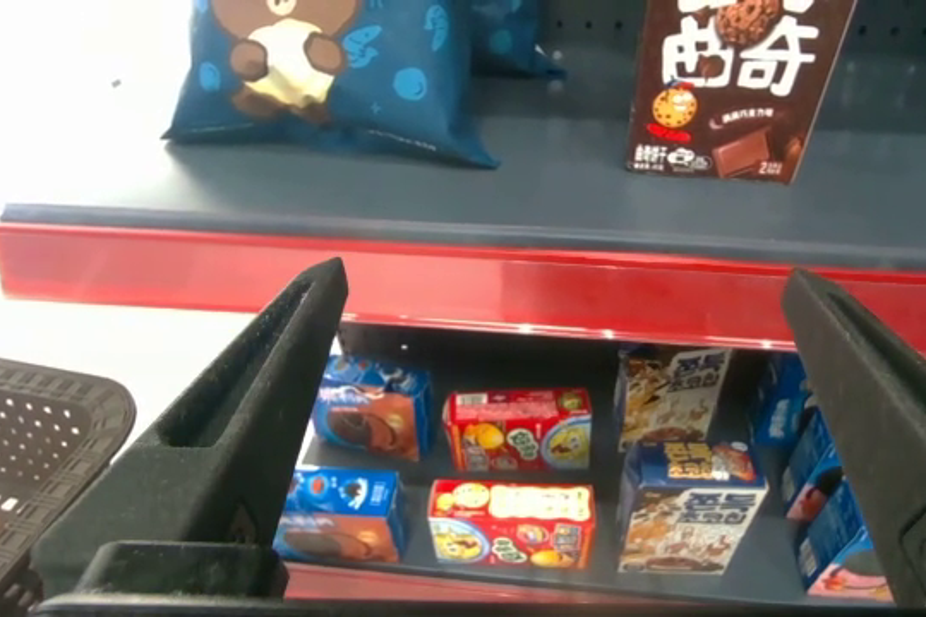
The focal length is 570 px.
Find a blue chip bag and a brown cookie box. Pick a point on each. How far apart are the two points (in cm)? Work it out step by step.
Blue chip bag: pixel (326, 74), depth ≈ 27.3 cm
Brown cookie box: pixel (734, 53), depth ≈ 25.8 cm
Gap across the image ≈ 19.3 cm
Depth gap = 27.3 − 25.8 = 1.5 cm
Distance = √(gap across the image² + depth gap²) = √(19.3² + 1.5²) = 19.4 cm
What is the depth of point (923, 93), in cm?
39.5
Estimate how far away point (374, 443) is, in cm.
61.3
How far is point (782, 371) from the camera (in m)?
0.574
